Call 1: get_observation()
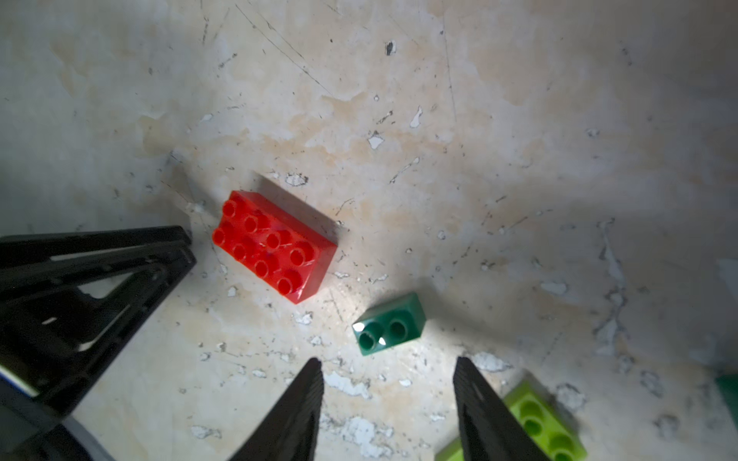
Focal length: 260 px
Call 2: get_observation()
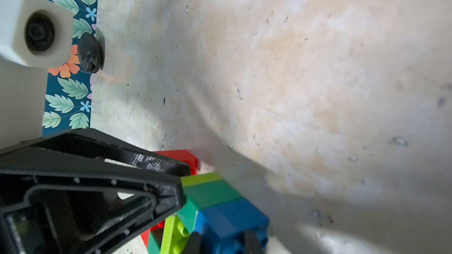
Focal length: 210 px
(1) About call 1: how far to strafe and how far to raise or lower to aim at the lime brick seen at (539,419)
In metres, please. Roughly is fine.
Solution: Right 0.07 m; down 0.03 m
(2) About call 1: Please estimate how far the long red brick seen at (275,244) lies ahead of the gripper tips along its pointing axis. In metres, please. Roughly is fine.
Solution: Around 0.05 m
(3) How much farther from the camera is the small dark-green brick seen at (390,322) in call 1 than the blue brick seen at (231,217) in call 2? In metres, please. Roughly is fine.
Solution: 0.02 m
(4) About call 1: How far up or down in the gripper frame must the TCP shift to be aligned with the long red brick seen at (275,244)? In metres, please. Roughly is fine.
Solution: Up 0.02 m
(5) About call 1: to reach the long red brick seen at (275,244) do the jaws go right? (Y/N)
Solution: N
